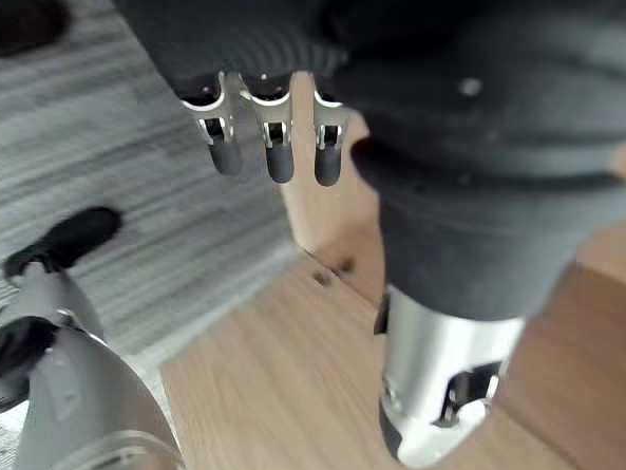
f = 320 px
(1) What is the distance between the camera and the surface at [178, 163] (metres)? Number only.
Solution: 0.622
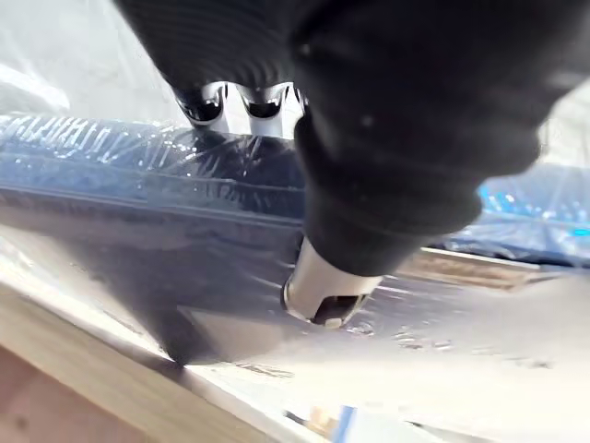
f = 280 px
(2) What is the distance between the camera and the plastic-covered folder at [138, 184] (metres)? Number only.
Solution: 0.080
